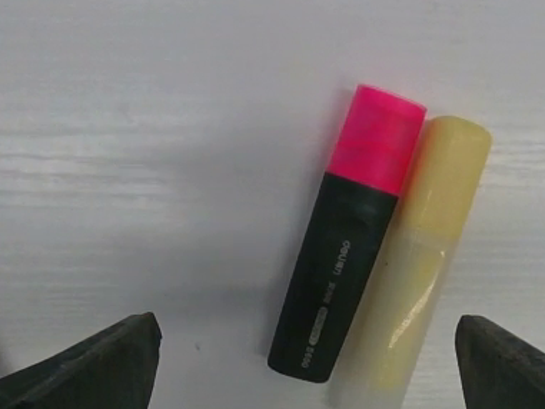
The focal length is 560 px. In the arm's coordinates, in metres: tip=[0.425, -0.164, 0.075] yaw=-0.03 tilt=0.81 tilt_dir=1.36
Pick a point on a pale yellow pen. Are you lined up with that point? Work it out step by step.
Pale yellow pen: at (384, 345)
Where the gripper would land if it went straight down: (286, 297)
Error right in the picture ≈ 0.035 m
Error up in the picture ≈ -0.019 m
Picture right, in the arm's axes = (cos(yaw), sin(yaw)) = (cos(-0.03), sin(-0.03)) = (1.000, -0.030)
Picture up, in the arm's axes = (-sin(yaw), cos(yaw)) = (0.030, 1.000)
Move = error right × picture right + error up × picture up = 0.035 × (1.000, -0.030) + (-0.019) × (0.030, 1.000) = (0.034, -0.020) m
New position = tip + move = (0.425, -0.164) + (0.034, -0.020) = (0.459, -0.184) m
Distance to move = √(0.034² + (-0.020)²) = 0.039 m
Lined up (within 0.02 m)? 0.039 ≥ 0.02, so no
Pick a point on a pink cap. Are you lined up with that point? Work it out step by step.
Pink cap: at (384, 123)
Where the gripper would land if it went straight down: (286, 297)
Error right in the picture ≈ 0.032 m
Error up in the picture ≈ 0.059 m
Picture right, in the arm's axes = (cos(yaw), sin(yaw)) = (cos(-0.03), sin(-0.03)) = (1.000, -0.030)
Picture up, in the arm's axes = (-sin(yaw), cos(yaw)) = (0.030, 1.000)
Move = error right × picture right + error up × picture up = 0.032 × (1.000, -0.030) + 0.059 × (0.030, 1.000) = (0.034, 0.058) m
New position = tip + move = (0.425, -0.164) + (0.034, 0.058) = (0.459, -0.106) m
Distance to move = √(0.034² + 0.058²) = 0.067 m
Lined up (within 0.02 m)? 0.067 ≥ 0.02, so no
